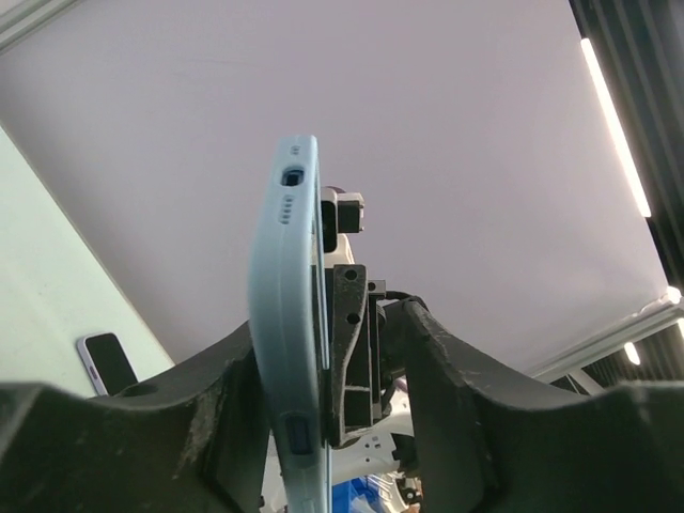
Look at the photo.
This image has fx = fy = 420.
> What distance separates pixel <438, 191> from the camera? Give it in millimeters. Number only.
783
> Where along the depth axis is pixel <289, 472>, counting from the camera? Give it in millimeters. Number only.
103
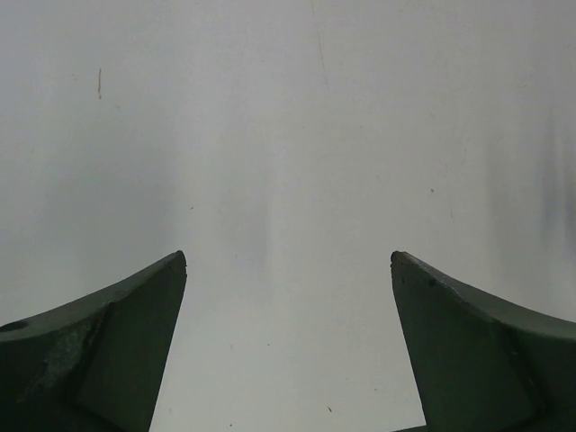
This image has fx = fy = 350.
> What distance separates pixel <195, 386> from the camera? Give it in millimeters. Number only.
288
> Where along the depth axis is pixel <351, 154>, counting from the camera? Give it in millimeters. Number only.
353
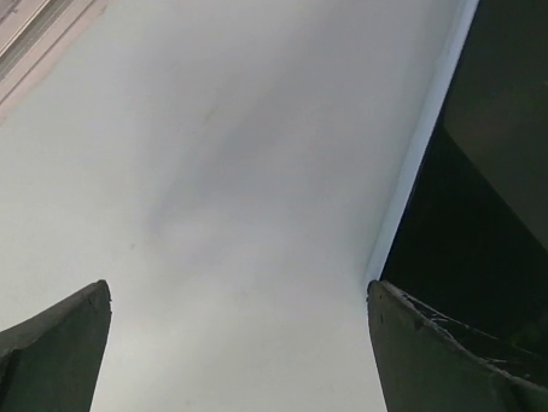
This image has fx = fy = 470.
> What distance separates pixel <547, 282> from the camera? Give it in millimeters. Number only.
155
> Where along the depth axis is pixel <193, 177>, counting from the camera? Give it in millimeters. Number only.
163
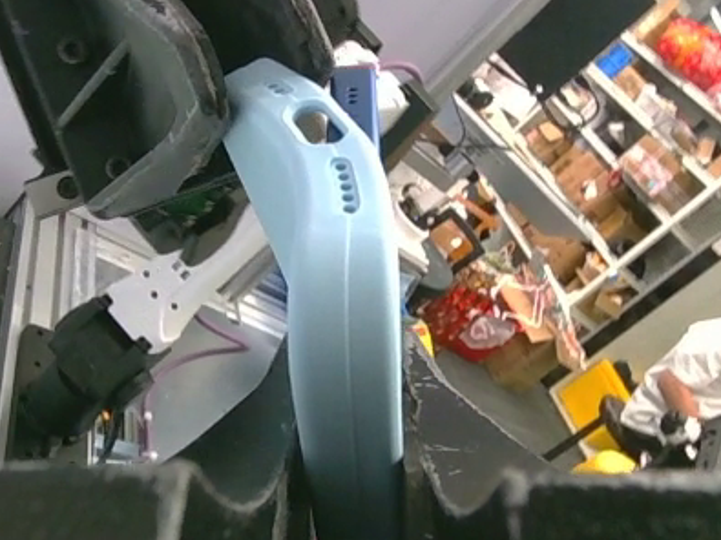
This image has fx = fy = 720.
> What distance separates pixel <210, 68> from the camera? Give it in millimeters. Number only.
107
> Where along the depth axis is pixel <482, 360>, counting from the camera? Give it in millimeters. Number only.
3912
